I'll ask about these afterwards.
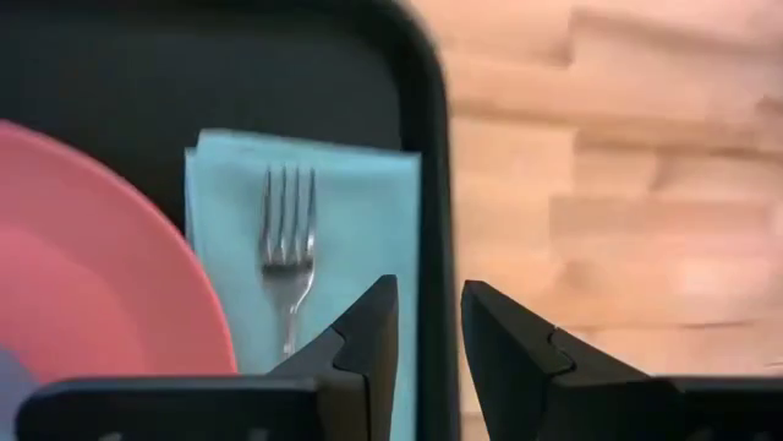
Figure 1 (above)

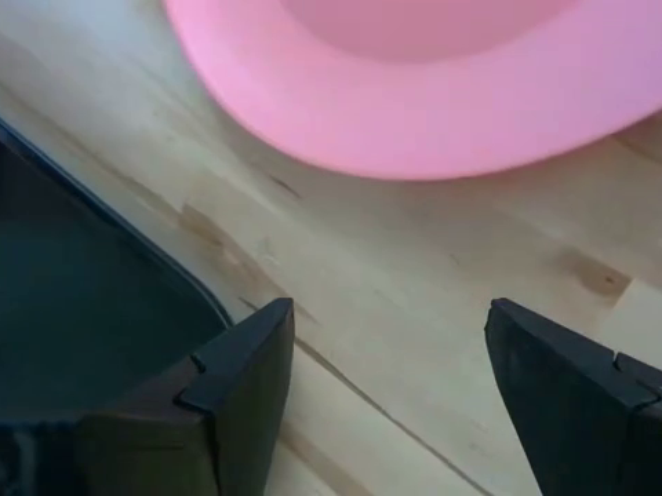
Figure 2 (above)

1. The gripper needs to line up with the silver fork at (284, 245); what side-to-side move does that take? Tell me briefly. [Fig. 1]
Something like 6.7 cm to the left.
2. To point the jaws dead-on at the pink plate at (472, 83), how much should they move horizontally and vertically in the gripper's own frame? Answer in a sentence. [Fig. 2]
You'd go 2.6 cm to the right and 5.4 cm up.
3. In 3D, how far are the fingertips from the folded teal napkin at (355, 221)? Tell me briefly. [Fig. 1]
Estimated at 10.9 cm.
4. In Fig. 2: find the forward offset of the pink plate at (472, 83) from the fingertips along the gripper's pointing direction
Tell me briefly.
Something like 5.6 cm.
